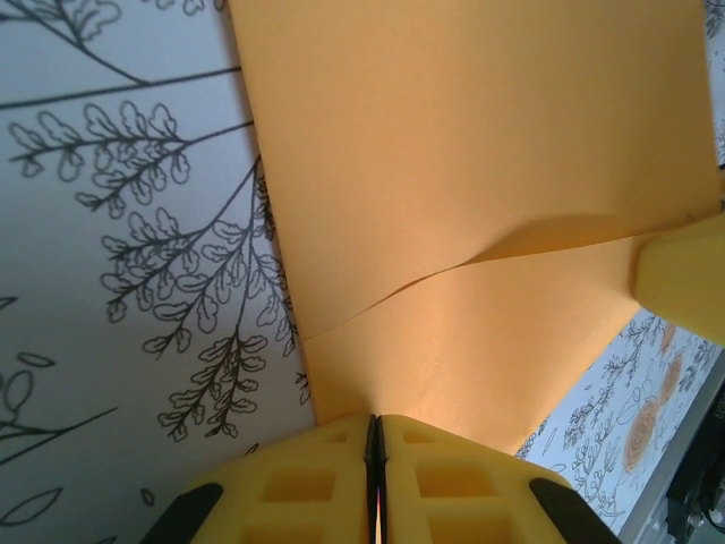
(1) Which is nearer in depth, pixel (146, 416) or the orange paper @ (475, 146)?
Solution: Pixel (146, 416).
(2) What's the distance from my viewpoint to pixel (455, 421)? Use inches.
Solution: 4 inches.
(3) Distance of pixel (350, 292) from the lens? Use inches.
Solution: 3 inches.
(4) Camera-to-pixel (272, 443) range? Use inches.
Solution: 3 inches.
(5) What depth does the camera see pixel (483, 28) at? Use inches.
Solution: 4 inches.
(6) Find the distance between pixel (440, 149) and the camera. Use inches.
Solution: 3 inches.
